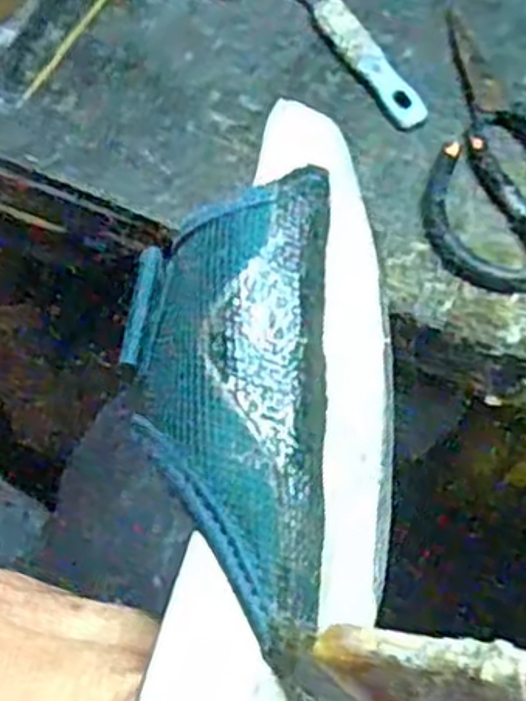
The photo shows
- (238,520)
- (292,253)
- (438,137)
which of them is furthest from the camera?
(438,137)

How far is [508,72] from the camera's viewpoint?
1.789 feet

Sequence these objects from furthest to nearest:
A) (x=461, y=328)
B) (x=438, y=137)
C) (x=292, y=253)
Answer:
1. (x=438, y=137)
2. (x=461, y=328)
3. (x=292, y=253)

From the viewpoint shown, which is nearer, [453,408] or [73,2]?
[453,408]

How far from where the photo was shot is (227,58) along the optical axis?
555mm

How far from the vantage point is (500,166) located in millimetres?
514

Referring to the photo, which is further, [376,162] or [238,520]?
[376,162]

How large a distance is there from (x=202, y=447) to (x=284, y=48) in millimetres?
417

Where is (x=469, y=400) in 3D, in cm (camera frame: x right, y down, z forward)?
(9.9, 2.5, 48.1)

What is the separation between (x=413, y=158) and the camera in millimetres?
522

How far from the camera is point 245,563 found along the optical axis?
17.3cm

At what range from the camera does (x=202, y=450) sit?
179 millimetres

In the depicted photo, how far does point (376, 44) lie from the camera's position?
0.55 m

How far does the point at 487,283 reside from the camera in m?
0.48

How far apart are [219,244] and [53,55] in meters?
0.39

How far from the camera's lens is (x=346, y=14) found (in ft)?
1.83

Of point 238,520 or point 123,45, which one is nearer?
point 238,520

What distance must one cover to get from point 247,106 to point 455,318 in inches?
6.50

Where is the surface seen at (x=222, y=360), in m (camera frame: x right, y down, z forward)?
(-0.008, 0.002, 0.185)

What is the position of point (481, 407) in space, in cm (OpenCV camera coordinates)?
(10.5, 2.8, 48.2)

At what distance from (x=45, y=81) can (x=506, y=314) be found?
274mm

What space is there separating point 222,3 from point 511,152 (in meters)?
0.18

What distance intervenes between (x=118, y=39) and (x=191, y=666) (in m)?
0.46
